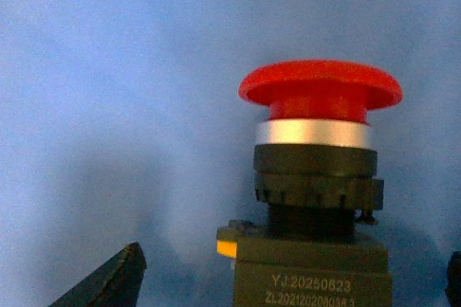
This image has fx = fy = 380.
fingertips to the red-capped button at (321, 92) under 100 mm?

yes

